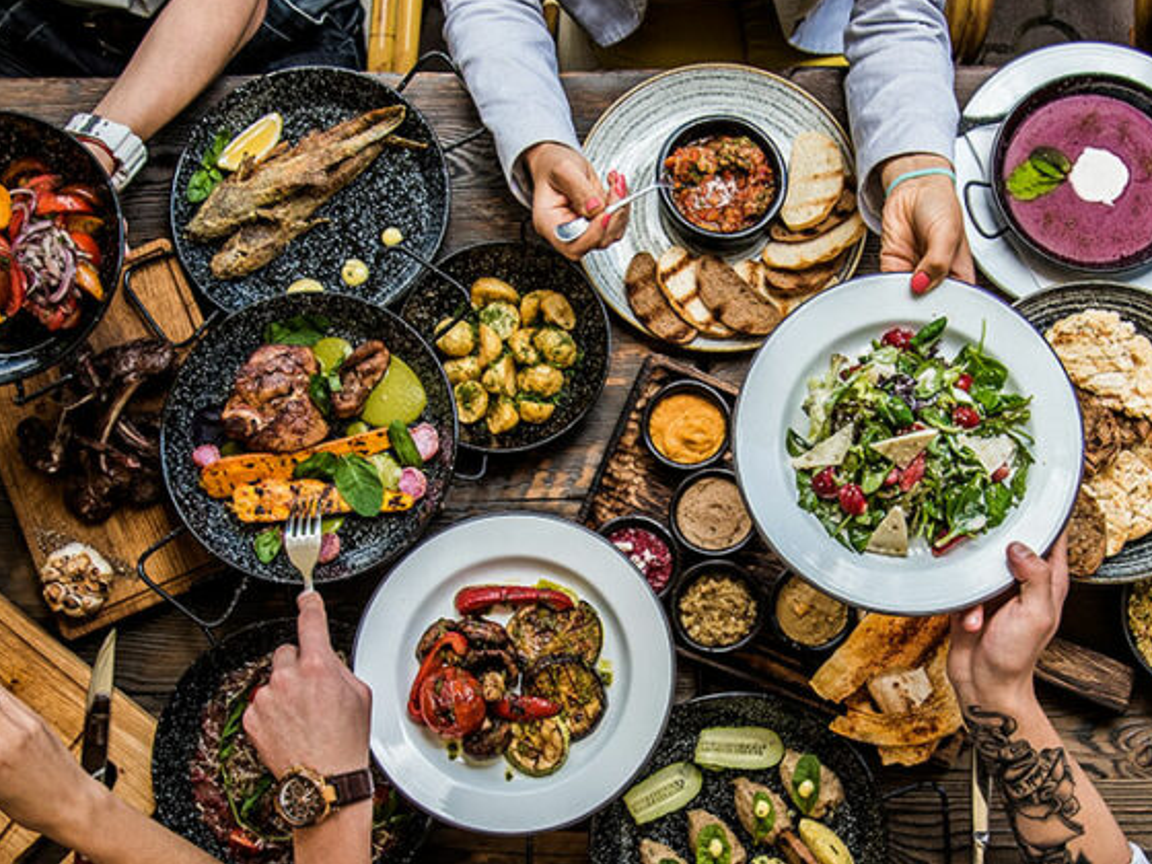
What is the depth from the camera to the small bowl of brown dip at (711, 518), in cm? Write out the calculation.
Edge pixels: (711, 470), (711, 556)
Real size across the line of sight: about 18.8 cm
Apparent size = 556 - 470 = 86 px
Focal length: about 1090 px
Depth = focal length * real size / apparent size = 1090 * 18.8 / 86 = 238.3 cm
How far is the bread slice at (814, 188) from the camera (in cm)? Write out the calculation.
Edge pixels: (817, 132), (803, 233)
Real size across the line of sight: about 23.5 cm
Apparent size = sqrt((817 - 803)^2 + (233 - 132)^2) = 102 px
Depth = focal length * real size / apparent size = 1090 * 23.5 / 102 = 251.1 cm
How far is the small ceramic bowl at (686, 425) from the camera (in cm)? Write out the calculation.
Edge pixels: (641, 424), (730, 424)
Real size across the line of sight: about 20.0 cm
Apparent size = 730 - 641 = 89 px
Depth = focal length * real size / apparent size = 1090 * 20.0 / 89 = 244.9 cm
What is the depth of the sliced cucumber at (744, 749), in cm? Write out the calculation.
Edge pixels: (694, 750), (785, 750)
Real size across the line of sight: about 19.7 cm
Apparent size = 785 - 694 = 91 px
Depth = focal length * real size / apparent size = 1090 * 19.7 / 91 = 236.0 cm
